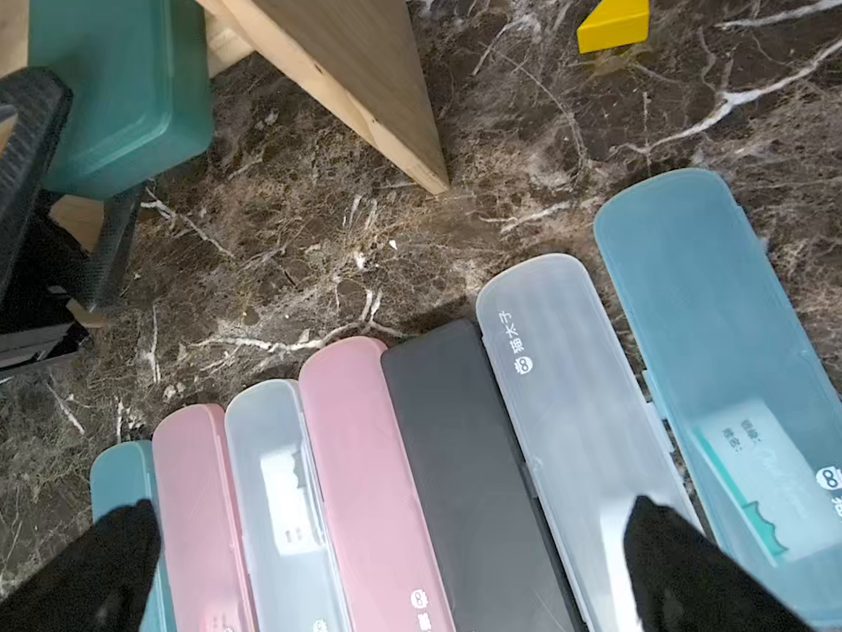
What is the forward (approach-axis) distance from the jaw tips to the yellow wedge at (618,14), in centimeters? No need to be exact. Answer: Only counting the approach direction, the yellow wedge at (618,14) is forward of the fingertip plane by 27cm.
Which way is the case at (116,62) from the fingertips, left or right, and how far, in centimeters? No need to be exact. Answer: The lateral offset of the case at (116,62) from the gripper fingertips is 9cm to the left.
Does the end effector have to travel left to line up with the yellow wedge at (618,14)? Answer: No.
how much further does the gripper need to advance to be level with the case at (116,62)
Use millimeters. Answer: Ignoring sideways offset, the case at (116,62) is ahead of the fingertips along the gripper's pointing direction by 112mm.
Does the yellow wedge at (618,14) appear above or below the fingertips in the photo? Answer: In the photo, the yellow wedge at (618,14) is above the fingertips.
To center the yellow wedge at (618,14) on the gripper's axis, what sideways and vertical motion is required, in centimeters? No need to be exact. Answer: In gripper coordinates, pointing the fingers straight at the yellow wedge at (618,14) calls for a shift of 14cm to the right and 7cm up.
